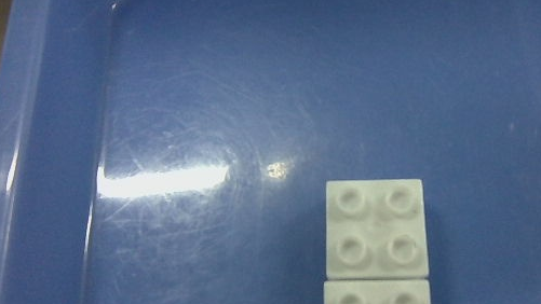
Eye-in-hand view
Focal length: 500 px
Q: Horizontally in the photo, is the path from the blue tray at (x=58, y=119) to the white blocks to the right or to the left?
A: Right
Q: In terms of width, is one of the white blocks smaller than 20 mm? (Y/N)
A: N
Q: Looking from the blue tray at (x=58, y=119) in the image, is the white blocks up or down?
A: Down
